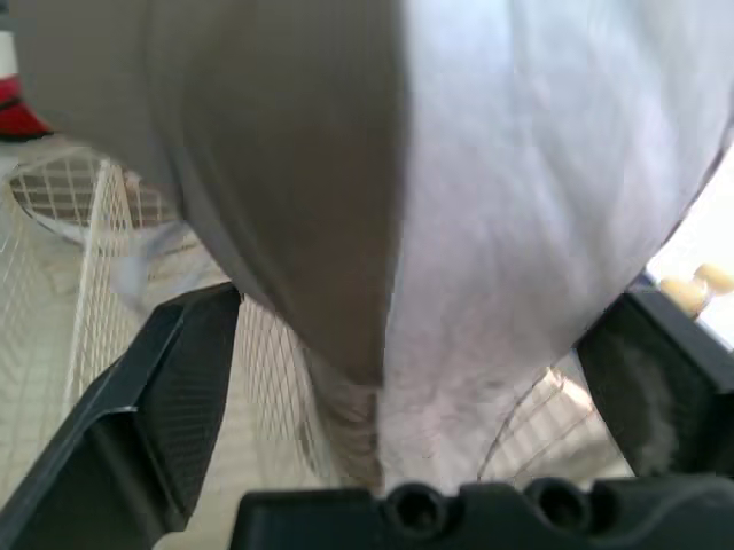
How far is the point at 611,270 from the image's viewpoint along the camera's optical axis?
0.07 meters

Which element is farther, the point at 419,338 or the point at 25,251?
the point at 25,251

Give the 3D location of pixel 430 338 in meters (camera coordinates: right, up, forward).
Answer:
(0.010, -0.010, 0.068)

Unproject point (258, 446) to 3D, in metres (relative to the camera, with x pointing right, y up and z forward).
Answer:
(-0.074, -0.119, 0.303)

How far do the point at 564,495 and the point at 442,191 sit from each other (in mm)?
41

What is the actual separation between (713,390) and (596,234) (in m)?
0.03

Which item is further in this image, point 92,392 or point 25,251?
point 25,251

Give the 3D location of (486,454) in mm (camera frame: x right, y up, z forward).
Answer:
(29, -45, 109)

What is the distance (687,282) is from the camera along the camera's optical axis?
1.226 feet

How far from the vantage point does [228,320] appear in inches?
3.66

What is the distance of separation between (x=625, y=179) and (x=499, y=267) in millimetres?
21

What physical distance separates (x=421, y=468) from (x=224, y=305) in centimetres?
5.5

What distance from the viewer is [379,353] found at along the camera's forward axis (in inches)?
2.75

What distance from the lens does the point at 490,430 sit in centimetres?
9.9

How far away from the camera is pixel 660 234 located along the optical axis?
2.69 inches

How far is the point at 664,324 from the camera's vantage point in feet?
0.23

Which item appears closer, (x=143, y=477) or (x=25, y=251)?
(x=143, y=477)

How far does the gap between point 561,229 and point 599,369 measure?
3.3cm

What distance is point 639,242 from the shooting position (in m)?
0.07

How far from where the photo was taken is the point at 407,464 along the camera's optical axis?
95 millimetres

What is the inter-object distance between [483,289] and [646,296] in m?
0.03
